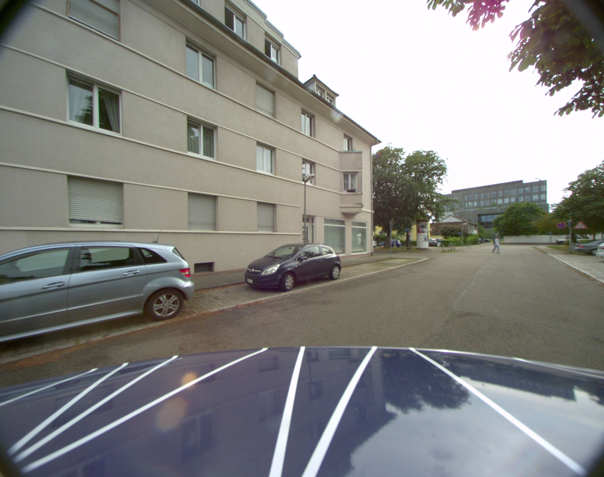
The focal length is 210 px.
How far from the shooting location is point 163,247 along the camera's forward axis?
763 centimetres

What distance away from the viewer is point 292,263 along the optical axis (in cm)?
677

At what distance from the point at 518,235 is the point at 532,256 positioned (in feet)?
156

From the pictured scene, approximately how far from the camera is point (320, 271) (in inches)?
301

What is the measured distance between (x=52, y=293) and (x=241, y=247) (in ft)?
21.7

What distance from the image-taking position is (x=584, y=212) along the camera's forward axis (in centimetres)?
1962

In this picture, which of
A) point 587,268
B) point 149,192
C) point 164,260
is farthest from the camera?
point 587,268

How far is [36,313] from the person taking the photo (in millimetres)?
3108

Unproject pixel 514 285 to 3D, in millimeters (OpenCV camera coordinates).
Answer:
(7701, 1614, 7736)

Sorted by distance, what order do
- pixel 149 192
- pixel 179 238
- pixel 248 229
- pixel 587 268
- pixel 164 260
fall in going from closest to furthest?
pixel 164 260, pixel 149 192, pixel 179 238, pixel 248 229, pixel 587 268

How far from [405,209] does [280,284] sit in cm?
2907

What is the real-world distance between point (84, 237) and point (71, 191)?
136 centimetres

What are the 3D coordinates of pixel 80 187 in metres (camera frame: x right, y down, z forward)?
(-6.57, -1.56, 6.26)

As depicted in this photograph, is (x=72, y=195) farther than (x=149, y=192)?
No

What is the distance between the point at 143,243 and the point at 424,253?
2389cm

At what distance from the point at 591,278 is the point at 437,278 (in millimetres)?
6793

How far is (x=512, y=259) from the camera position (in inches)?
644

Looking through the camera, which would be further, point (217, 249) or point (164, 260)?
point (217, 249)

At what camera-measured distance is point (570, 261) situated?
50.4 feet

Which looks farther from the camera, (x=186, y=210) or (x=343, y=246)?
(x=343, y=246)

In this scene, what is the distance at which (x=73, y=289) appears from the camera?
132 inches

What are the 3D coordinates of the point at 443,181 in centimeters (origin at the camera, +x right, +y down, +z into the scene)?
(1874, -797, 2838)

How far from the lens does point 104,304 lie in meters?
3.59
